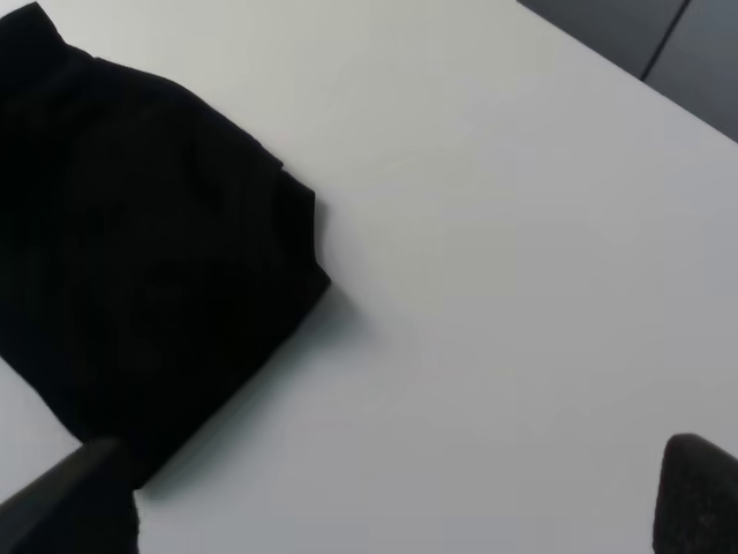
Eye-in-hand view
Calculate the distance from the spot at [554, 245] to the spot at [551, 193]. Report lengths in meters.
I get 0.029 m.
Please report the distance between the lens and the spot at [331, 413]. Report lengths in meters.
The spot at [331, 413] sits about 0.365 m away.
At what distance from the camera does the spot at [551, 193] appear? Report lengths in meters.
Approximately 0.379 m.
Could you estimate how far the spot at [432, 433] is from the camera? Report lengths in meters.
Close to 0.357 m.
the depth at the spot at [144, 268]? Report lengths in meters.
About 0.358 m.
Give me the depth of the spot at [554, 245]. Report lengths in meters.
It's roughly 0.372 m from the lens.
What's the camera depth reading for the spot at [271, 436]? Report lengths in meters.
0.365 m from the camera.
